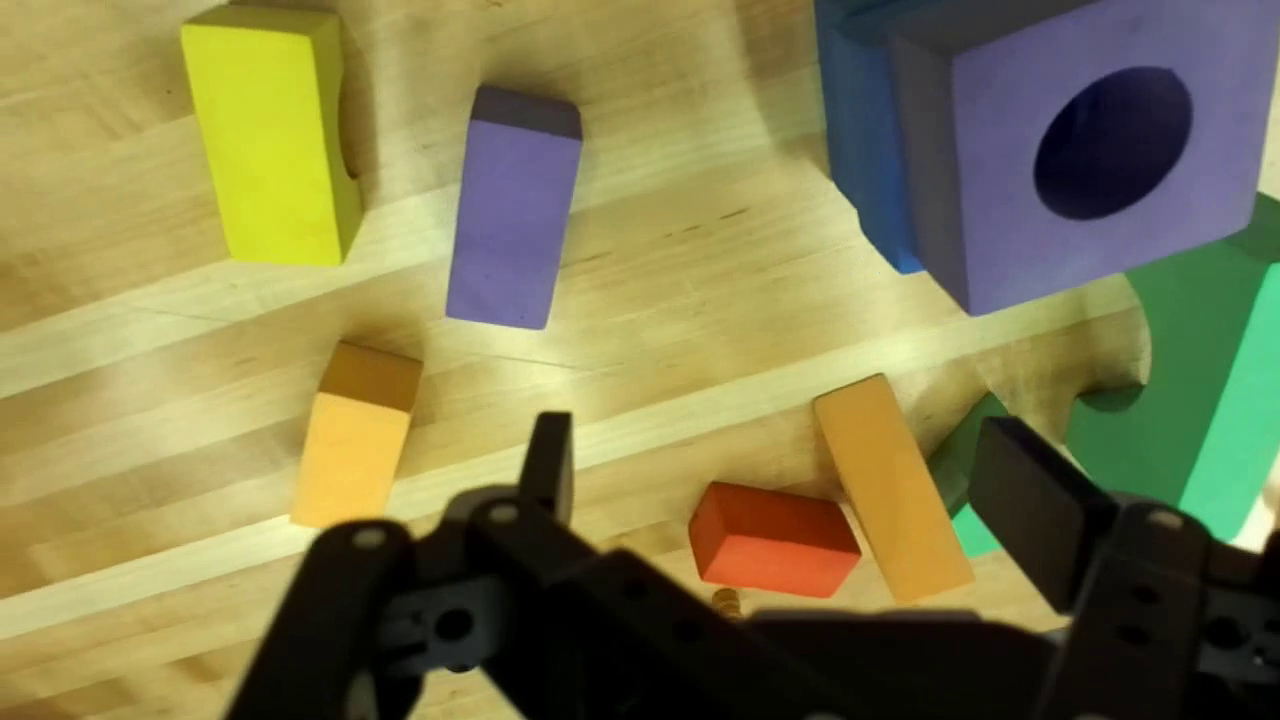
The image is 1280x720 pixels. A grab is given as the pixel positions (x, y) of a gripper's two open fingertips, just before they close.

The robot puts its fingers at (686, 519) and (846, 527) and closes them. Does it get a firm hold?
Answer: No

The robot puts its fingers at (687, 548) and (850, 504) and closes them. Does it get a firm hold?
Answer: No

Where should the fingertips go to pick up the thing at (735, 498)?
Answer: [[670, 557], [785, 469]]

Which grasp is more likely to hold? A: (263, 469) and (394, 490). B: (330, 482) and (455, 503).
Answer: A

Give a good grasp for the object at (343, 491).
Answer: [[292, 411], [428, 442]]

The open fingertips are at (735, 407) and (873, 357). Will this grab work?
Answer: No

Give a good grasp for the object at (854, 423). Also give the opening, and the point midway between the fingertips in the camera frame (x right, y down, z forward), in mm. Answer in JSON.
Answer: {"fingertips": [[833, 542], [968, 484]], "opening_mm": 67, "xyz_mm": [121, 72, 343]}

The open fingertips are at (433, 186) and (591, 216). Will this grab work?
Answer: Yes

